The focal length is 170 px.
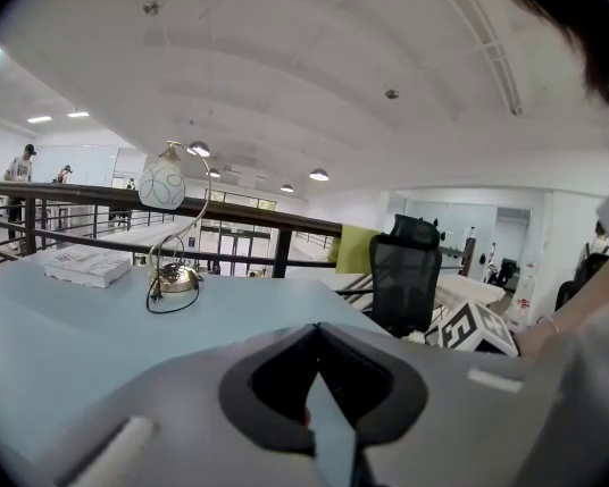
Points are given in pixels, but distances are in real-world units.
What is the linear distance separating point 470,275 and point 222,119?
7.18m

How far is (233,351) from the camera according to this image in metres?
0.06

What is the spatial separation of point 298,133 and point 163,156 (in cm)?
462.1

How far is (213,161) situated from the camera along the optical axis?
5.35 meters

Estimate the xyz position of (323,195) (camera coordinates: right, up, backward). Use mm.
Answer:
(677, 1744, -6075)

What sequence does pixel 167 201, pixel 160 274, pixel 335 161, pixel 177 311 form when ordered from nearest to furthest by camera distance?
pixel 177 311
pixel 167 201
pixel 160 274
pixel 335 161

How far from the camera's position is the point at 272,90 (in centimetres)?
272.3

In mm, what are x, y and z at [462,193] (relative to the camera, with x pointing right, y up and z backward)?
(3959, 1259, -3238)

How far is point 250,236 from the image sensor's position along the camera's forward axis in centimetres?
700.4

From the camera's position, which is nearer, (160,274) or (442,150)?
(160,274)

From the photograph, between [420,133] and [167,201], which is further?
[420,133]

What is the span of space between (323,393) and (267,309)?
26.5 centimetres

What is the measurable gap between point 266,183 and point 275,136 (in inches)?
84.60

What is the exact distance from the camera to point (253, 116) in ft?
11.60

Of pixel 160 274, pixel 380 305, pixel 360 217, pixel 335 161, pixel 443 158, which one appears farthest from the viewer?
pixel 335 161

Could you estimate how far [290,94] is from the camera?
2.82 metres

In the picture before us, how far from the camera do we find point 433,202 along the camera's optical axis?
4.35 metres

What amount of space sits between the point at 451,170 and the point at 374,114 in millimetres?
1935

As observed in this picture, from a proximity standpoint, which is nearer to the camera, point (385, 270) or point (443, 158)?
point (385, 270)

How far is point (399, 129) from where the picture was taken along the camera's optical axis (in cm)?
316.2

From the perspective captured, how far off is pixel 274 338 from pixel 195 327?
323 mm

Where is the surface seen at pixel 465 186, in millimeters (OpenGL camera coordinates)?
(2770, 988, -2194)

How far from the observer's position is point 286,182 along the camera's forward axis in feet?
20.90
